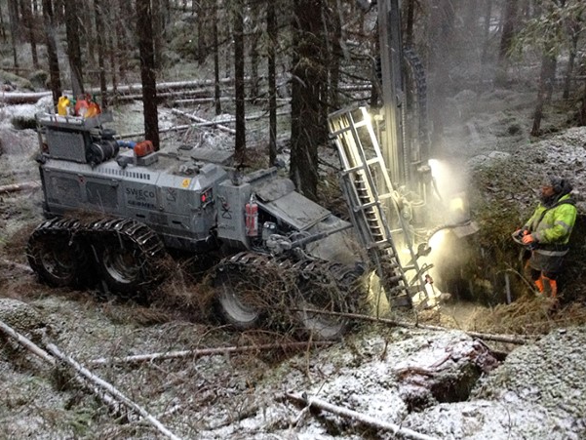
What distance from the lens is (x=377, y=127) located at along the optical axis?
7.56 metres

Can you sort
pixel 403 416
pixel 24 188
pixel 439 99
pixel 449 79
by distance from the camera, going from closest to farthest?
pixel 403 416, pixel 24 188, pixel 439 99, pixel 449 79

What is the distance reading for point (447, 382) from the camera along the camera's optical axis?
5.66 metres

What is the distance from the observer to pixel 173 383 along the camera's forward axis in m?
6.83

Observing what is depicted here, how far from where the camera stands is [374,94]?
16554 millimetres

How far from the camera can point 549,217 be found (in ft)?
24.4

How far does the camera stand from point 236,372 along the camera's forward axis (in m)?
7.05

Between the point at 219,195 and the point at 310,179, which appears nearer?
the point at 219,195

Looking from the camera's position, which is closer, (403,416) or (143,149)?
(403,416)

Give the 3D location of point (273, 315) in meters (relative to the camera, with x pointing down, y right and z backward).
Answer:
(1.24, -0.25, -7.40)

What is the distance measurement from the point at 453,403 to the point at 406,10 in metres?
14.5

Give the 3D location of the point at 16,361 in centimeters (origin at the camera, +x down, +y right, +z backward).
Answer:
(184, -360, -741)

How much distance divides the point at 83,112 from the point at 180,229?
8.20 feet

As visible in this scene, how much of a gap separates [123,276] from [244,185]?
250cm

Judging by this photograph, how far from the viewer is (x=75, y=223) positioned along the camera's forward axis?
8996mm

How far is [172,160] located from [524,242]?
541cm

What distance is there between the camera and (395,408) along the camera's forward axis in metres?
5.42

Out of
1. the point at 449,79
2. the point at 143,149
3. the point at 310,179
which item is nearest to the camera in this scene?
the point at 143,149

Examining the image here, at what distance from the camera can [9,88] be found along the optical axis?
2165 cm

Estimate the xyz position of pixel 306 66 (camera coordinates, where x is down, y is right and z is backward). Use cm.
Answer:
(-284, 25, -1055)

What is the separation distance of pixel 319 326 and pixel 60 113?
5462 millimetres

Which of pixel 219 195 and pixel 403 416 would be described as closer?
pixel 403 416

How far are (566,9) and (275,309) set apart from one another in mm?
5426
